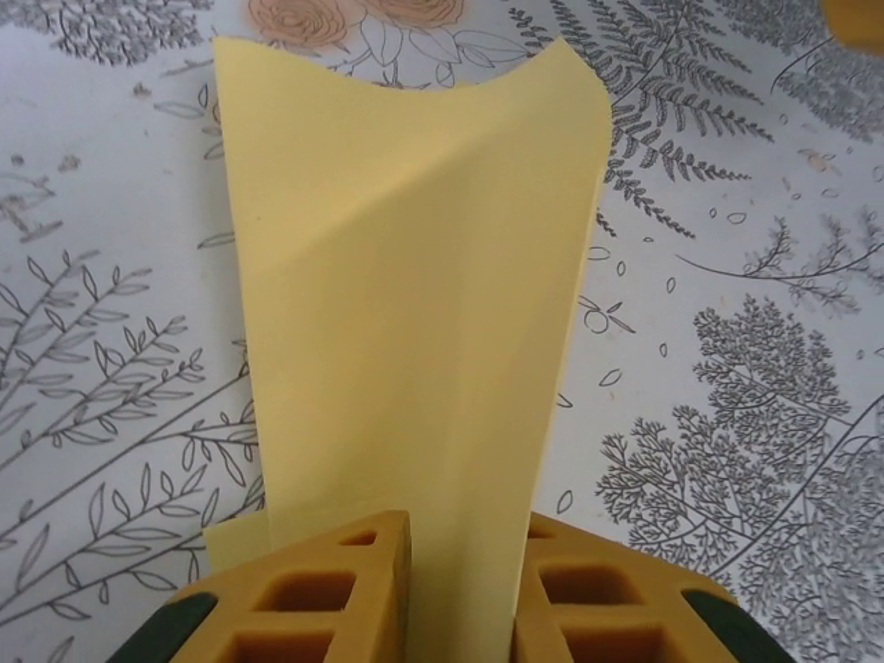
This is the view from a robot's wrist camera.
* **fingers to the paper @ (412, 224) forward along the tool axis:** 0.053 m.
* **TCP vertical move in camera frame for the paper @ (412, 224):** Up.
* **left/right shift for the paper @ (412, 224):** 0.008 m left.
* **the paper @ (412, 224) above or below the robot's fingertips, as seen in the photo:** Above.
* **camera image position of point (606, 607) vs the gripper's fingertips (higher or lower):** Lower.
